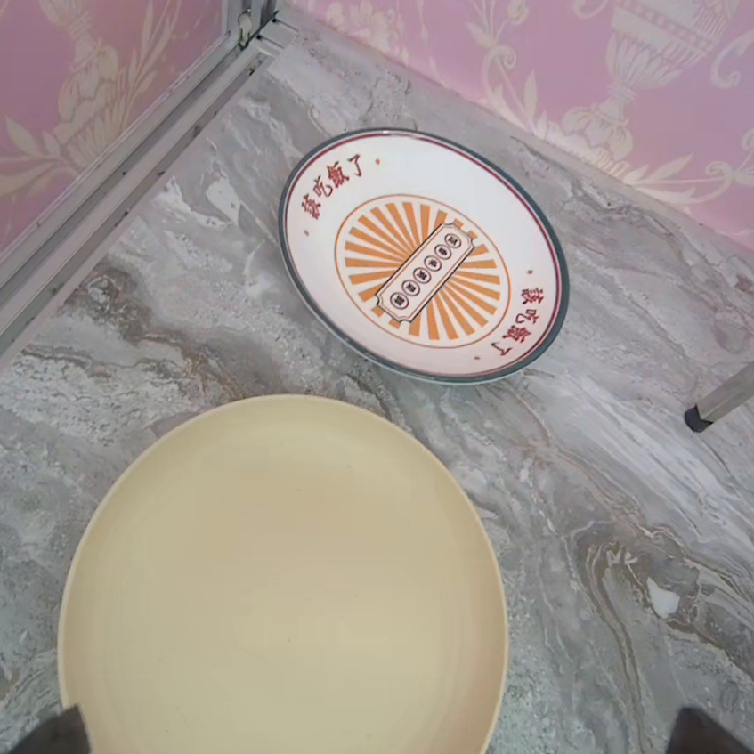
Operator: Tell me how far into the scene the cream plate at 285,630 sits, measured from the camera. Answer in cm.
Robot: 28.7
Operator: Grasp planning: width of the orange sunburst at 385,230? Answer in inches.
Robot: 4.8
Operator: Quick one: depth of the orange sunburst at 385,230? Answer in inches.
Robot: 16.4
